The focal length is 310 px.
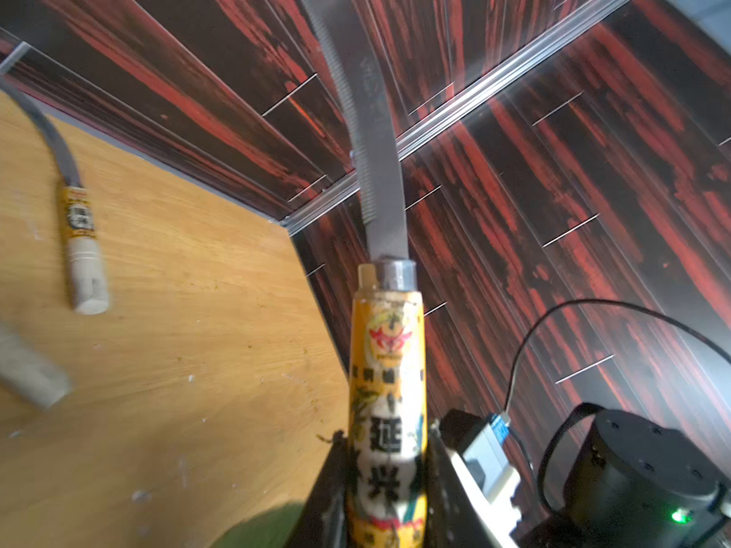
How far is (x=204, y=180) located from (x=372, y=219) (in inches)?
23.61

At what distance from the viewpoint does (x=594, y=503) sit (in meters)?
0.168

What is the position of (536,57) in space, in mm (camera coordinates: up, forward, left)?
(438, 650, -370)

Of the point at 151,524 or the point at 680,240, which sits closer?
the point at 151,524

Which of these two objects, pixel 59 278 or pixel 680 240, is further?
pixel 680 240

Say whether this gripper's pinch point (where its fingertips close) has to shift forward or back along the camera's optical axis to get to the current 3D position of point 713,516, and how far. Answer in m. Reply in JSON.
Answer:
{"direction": "forward", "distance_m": 0.052}

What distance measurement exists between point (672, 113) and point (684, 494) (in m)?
0.708

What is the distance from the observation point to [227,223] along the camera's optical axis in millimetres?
560

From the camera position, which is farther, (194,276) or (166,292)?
(194,276)

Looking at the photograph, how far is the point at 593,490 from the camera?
0.550 ft

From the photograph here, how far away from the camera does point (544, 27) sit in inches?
24.56

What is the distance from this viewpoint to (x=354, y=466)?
0.068 meters

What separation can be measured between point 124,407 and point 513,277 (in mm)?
622

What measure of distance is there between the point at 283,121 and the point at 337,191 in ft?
0.757

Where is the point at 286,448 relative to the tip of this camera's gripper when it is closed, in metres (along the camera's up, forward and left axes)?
(-0.170, 0.324, 0.111)

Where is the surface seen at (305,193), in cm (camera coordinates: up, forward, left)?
(18.0, 74.7, 14.0)

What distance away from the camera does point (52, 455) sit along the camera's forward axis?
230 millimetres

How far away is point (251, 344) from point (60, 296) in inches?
8.55

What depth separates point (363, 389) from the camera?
6.8 centimetres

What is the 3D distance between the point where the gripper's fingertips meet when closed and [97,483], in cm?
27.3

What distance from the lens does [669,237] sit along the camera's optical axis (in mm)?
530

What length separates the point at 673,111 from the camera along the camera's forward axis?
55.4cm

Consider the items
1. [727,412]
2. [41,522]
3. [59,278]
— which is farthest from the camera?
[727,412]

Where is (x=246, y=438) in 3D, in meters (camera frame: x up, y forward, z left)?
(-0.184, 0.374, 0.142)

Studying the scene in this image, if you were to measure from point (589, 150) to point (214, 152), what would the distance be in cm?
70.9

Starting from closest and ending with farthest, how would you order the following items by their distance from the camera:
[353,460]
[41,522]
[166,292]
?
[353,460] < [41,522] < [166,292]

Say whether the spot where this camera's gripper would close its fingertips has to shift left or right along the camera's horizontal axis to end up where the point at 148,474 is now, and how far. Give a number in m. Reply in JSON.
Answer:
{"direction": "left", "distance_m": 0.192}
